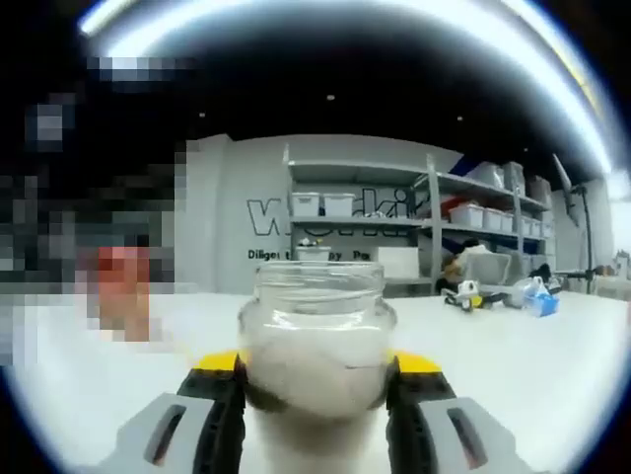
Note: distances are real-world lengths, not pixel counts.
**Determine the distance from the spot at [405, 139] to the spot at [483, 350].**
9.8 feet.

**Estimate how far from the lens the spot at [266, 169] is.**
8.2 feet.

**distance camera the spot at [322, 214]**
6.6 feet.

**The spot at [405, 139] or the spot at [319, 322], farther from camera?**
The spot at [405, 139].

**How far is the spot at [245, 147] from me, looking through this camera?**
8.2 feet.

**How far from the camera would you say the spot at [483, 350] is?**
0.9 feet.

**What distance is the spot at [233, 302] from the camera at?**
2.3 feet.

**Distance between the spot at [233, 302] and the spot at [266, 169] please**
7.4 feet.

